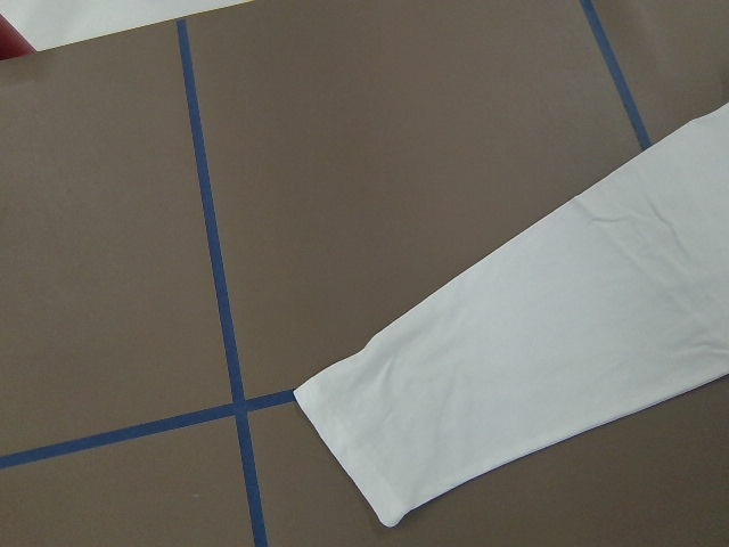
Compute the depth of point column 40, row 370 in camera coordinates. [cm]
around 45.4 centimeters
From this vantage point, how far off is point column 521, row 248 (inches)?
around 18.1 inches
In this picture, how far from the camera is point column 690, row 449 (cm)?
around 41.0 centimeters
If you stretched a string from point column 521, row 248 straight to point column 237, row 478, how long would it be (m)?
around 0.302 meters
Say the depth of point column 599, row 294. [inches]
around 17.5 inches
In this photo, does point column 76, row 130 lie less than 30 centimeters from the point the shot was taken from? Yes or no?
no
